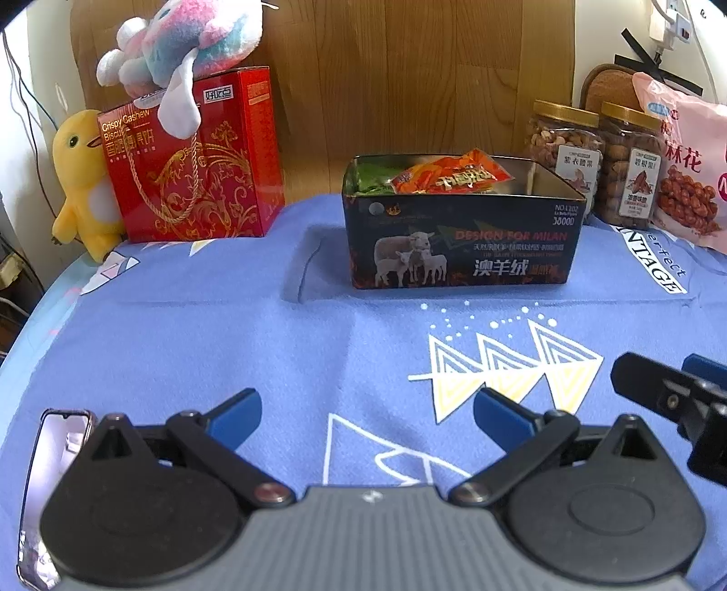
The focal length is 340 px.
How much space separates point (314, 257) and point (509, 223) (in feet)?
0.580

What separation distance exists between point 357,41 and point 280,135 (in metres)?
0.165

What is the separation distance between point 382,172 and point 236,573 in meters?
0.345

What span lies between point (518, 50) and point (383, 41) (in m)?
0.173

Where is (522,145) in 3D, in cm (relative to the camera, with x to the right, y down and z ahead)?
(20.9, -23.3, 39.8)

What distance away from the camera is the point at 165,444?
0.254 ft

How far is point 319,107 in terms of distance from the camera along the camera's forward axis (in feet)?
1.240

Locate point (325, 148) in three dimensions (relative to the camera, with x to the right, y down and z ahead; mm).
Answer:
(-64, -221, 417)

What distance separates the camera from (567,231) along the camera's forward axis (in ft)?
0.779

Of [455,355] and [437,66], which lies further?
[437,66]

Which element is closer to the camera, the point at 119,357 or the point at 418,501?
the point at 418,501

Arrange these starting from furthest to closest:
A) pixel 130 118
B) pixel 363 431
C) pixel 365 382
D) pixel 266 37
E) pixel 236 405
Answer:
pixel 266 37 > pixel 130 118 > pixel 365 382 > pixel 363 431 > pixel 236 405

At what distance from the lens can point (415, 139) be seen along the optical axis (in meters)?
0.407

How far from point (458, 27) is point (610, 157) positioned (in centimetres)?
24.7

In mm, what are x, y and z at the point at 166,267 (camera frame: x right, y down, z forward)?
(-225, -49, 319)

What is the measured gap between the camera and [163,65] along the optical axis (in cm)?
21.2

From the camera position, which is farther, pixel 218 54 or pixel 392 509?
pixel 218 54

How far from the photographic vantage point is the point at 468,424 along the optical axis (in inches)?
7.22

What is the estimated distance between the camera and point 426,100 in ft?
1.205

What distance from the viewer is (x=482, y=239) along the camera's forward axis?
0.247 meters

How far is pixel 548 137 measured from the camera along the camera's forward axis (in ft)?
1.046

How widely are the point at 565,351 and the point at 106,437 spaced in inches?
10.22

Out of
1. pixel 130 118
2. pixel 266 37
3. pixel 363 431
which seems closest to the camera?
pixel 363 431
